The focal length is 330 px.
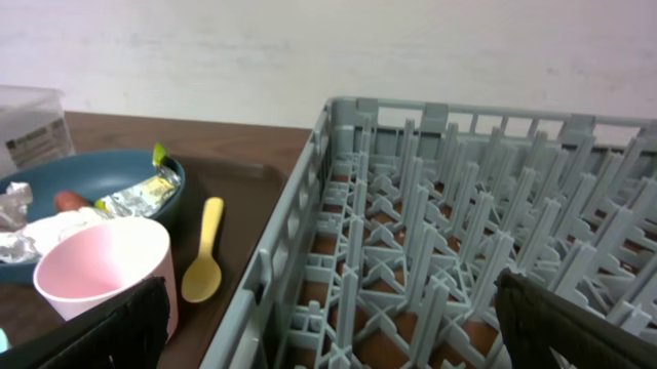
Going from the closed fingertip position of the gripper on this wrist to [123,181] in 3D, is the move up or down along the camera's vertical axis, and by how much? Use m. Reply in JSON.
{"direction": "up", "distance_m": 0.036}

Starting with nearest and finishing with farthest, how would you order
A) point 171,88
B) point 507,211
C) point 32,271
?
point 32,271 < point 507,211 < point 171,88

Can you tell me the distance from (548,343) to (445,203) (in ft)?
1.128

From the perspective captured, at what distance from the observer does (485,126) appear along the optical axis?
0.579 m

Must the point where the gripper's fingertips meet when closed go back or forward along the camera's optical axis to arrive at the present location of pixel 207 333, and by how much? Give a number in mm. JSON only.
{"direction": "forward", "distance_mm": 162}

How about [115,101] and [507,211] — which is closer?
[507,211]

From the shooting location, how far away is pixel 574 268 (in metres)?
0.234

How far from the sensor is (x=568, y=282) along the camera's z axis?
0.240 m

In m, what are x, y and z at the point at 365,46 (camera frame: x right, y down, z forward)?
(0.066, -0.221, 0.539)

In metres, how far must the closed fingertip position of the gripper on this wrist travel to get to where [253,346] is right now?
0.114

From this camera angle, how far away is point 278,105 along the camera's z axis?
1.996 feet

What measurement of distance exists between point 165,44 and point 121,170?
27.8 cm

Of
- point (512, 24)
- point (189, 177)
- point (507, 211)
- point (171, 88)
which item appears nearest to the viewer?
point (507, 211)

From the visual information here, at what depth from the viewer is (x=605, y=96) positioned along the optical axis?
1.735 ft

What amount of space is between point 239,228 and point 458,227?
238mm

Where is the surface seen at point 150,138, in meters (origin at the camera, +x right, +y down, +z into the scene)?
(-0.301, -0.076, 0.571)

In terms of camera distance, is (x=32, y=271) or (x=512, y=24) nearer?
(x=32, y=271)

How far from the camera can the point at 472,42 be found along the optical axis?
51.5cm

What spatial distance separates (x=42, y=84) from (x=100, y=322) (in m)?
0.803

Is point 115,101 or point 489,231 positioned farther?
point 115,101

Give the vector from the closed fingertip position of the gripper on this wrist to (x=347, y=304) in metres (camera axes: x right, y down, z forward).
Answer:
(0.014, 0.042, 0.115)

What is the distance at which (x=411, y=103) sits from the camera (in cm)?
45.8

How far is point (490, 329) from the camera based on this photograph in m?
0.266

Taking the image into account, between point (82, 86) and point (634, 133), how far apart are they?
922 mm

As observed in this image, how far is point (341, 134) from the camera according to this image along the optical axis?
0.487m

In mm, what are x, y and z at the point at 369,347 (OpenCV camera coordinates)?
(33, 125, 251)

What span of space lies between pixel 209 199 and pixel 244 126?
25.7 cm
